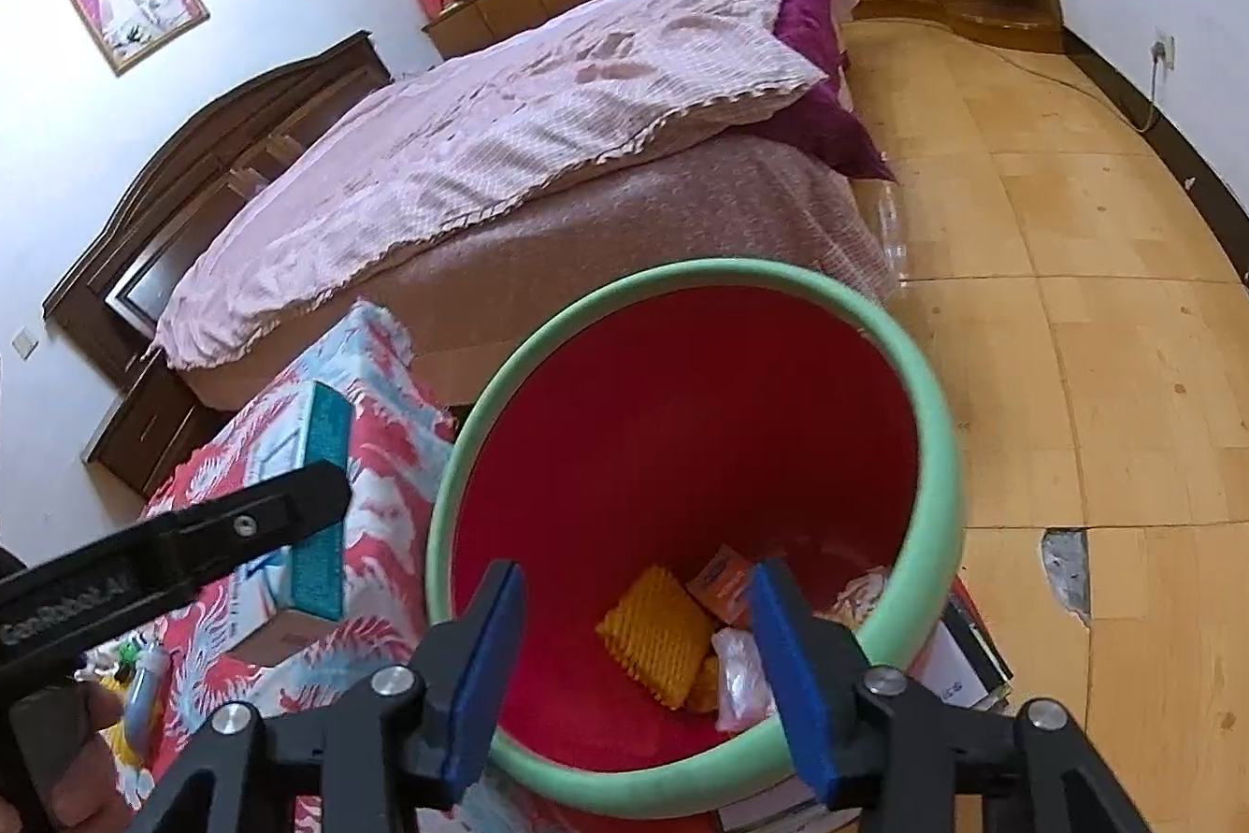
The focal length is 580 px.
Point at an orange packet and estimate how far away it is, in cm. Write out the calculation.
Location: (718, 585)
Opposite edges: (711, 612), (752, 567)
Size in pixels = √((752 - 711)² + (612 - 567)²) = 61 px
Physical size ≈ 4.3 cm
Distance = focal length · physical size / size in pixels = 580 · 4.3 / 61 = 40.9 cm
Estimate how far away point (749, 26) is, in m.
0.540
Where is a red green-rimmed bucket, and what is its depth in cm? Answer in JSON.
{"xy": [744, 404], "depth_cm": 32.2}
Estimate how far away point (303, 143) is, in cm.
202.1
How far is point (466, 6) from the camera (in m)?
2.515
